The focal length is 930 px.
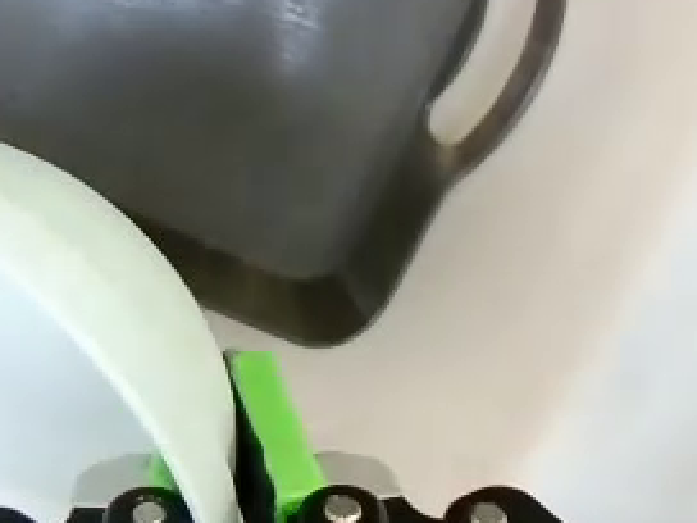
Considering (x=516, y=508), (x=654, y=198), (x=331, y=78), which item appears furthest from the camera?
(x=654, y=198)

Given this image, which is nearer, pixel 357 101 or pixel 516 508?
pixel 516 508

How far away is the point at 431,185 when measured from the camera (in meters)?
0.385

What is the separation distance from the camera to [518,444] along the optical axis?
0.457 metres

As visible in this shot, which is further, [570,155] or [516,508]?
[570,155]

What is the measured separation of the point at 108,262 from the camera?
0.120m

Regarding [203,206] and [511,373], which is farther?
[511,373]

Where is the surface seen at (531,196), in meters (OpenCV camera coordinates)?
(0.083, -0.028, 0.417)

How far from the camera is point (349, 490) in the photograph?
0.369 feet

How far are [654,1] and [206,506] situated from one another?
14.05 inches

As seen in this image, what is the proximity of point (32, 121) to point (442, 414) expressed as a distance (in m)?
0.233

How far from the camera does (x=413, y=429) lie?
1.459ft

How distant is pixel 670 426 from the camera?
152.4 cm

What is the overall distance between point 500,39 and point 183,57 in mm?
133

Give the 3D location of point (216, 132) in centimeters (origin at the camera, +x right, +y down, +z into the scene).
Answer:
(-5.5, -5.4, 38.4)

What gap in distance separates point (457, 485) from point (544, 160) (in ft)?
0.548

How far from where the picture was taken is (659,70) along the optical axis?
1.337 feet

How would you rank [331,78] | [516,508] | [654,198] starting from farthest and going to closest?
[654,198] > [331,78] > [516,508]

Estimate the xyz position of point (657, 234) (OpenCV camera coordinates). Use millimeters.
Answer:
(149, -10, 433)

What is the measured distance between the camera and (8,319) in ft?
0.498

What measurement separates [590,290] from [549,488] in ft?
3.852

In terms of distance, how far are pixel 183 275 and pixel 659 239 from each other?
0.225 metres

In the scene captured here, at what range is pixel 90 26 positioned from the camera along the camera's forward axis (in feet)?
1.185
